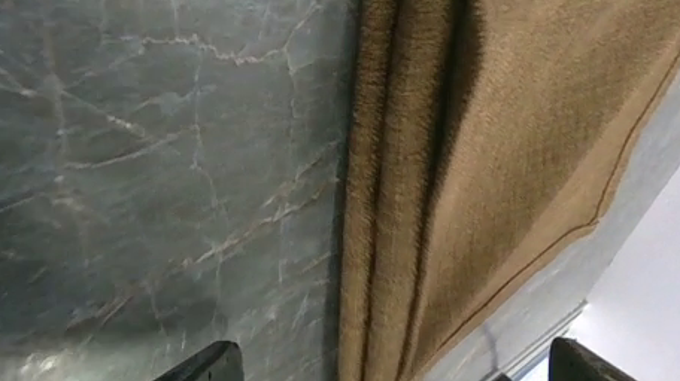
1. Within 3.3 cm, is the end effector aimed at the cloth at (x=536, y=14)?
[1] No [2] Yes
1
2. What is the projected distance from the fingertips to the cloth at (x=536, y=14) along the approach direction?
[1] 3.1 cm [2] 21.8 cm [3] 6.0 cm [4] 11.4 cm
3
